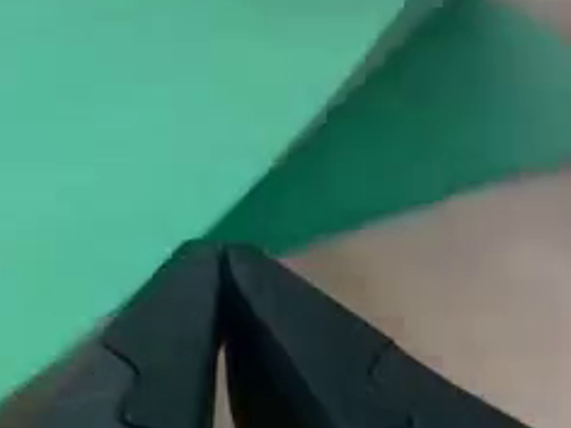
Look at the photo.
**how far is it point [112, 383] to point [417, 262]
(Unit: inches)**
Roughly 5.0 in in a straight line.

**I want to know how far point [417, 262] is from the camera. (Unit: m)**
0.185 m from the camera.

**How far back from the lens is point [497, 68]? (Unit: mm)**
237 mm.

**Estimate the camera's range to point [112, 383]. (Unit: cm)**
Somewhere near 6.4 cm.

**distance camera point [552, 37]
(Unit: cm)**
Somewhere near 25.1 cm.

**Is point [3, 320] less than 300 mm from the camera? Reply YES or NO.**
YES

